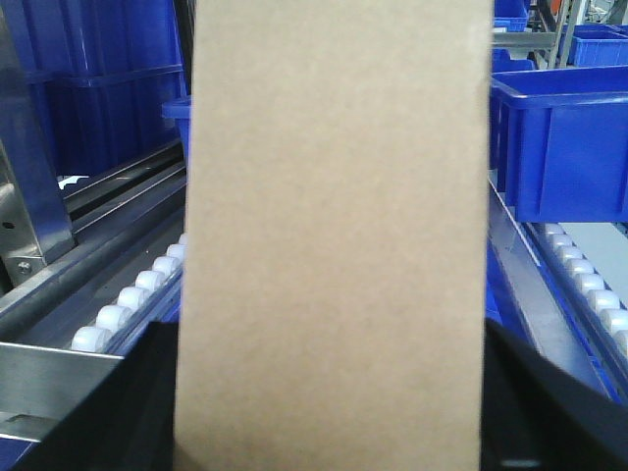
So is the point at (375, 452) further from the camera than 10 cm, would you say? nope
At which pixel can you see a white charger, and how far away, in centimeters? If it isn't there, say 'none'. none
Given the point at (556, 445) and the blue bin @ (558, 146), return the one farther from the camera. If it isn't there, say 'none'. the blue bin @ (558, 146)
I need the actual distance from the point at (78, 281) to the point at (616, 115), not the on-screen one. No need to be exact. ~62 cm
